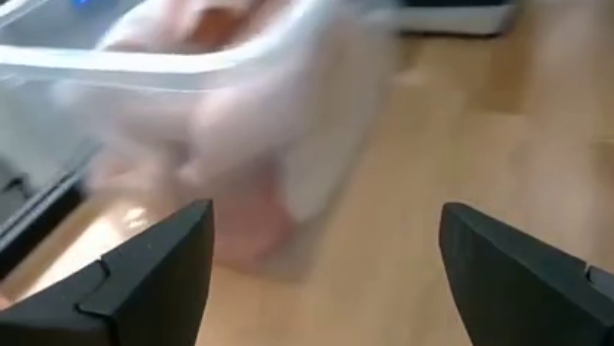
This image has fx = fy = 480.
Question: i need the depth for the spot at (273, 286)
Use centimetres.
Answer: 26.5cm.

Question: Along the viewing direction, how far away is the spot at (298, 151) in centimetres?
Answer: 23.5cm.

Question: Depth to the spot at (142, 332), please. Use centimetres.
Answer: 7.1cm.

